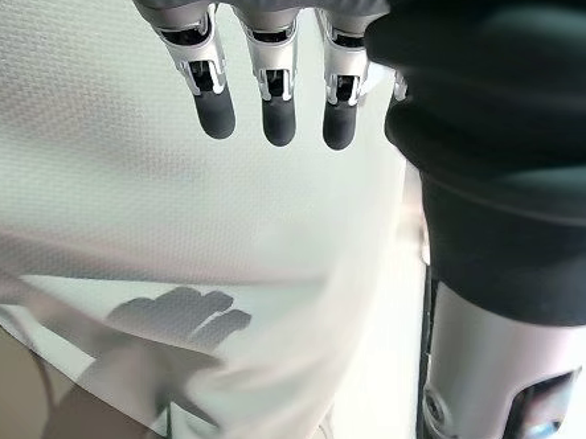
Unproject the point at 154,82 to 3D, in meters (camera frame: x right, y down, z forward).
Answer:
(-0.062, -0.061, 0.185)

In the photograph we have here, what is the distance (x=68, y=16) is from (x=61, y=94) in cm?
3.0

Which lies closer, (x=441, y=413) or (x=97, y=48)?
(x=441, y=413)

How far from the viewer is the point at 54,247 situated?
210mm

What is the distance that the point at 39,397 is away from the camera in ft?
0.96

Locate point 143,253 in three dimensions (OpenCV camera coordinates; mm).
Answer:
(-83, 19, 227)

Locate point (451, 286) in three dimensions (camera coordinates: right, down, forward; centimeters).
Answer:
(3.0, 1.3, 7.7)

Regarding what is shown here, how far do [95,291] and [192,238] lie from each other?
0.235ft

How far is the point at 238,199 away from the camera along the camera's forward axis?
23.5 cm

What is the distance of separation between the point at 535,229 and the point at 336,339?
1.064 feet

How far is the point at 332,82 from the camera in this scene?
13.2 centimetres

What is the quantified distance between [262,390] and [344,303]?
0.329ft

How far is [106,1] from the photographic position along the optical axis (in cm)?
16.4

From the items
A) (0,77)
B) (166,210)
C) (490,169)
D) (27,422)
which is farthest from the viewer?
(27,422)

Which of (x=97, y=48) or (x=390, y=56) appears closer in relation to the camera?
(x=390, y=56)

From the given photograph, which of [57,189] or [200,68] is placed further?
[57,189]

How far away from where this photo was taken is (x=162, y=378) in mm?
329

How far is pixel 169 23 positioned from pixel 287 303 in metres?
0.23

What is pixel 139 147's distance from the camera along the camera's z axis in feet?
0.63

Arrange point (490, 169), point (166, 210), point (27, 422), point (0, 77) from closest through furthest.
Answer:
point (490, 169), point (0, 77), point (166, 210), point (27, 422)

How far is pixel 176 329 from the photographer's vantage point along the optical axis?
10.69 inches

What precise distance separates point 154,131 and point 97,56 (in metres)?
0.04

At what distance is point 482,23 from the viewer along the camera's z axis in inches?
1.98
